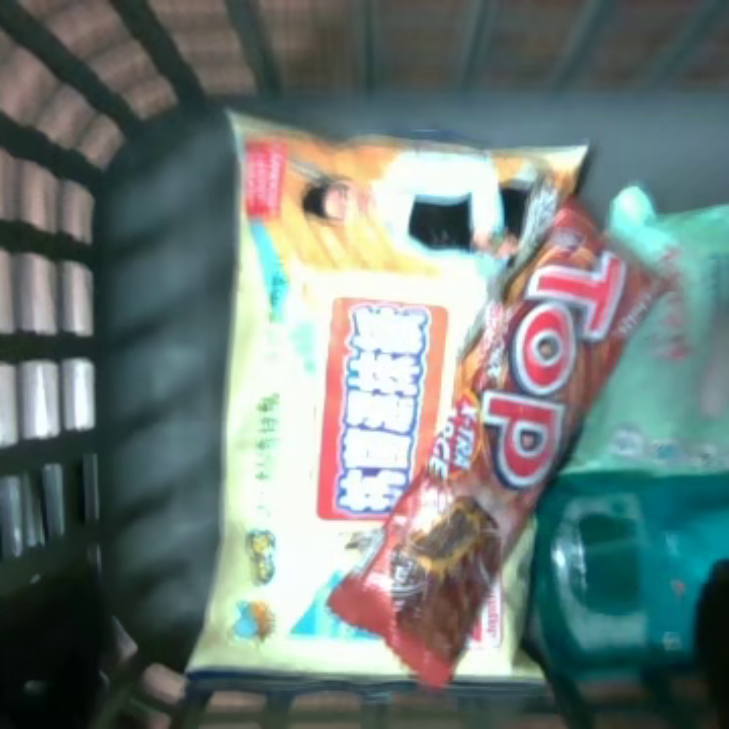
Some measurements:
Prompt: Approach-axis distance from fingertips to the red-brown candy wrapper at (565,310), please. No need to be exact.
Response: Roughly 14 centimeters

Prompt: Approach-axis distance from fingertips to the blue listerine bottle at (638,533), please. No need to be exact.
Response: Roughly 11 centimeters

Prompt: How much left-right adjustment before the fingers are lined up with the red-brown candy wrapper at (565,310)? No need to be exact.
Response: Right 6 centimeters

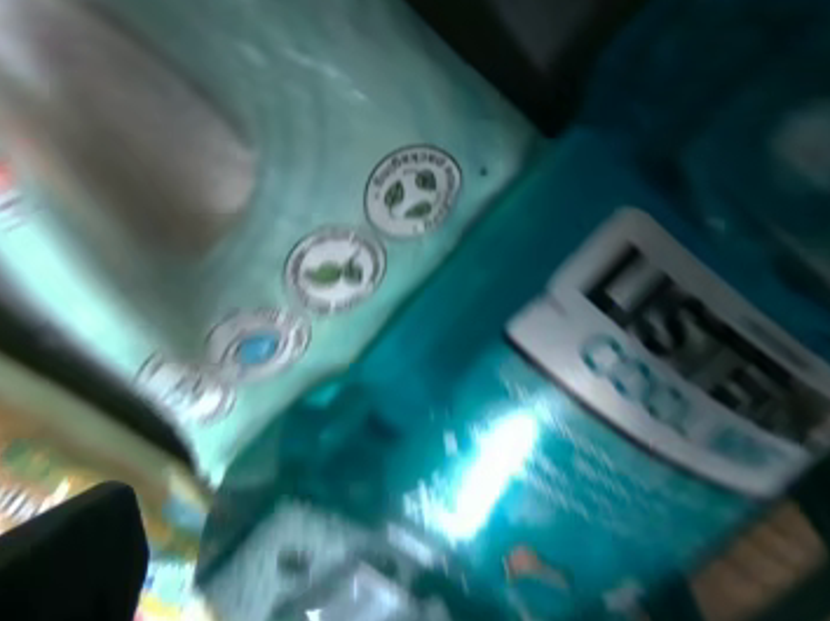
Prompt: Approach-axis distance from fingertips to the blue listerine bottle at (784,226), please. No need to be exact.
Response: Roughly 3 centimeters

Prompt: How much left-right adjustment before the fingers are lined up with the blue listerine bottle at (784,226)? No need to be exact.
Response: Right 4 centimeters

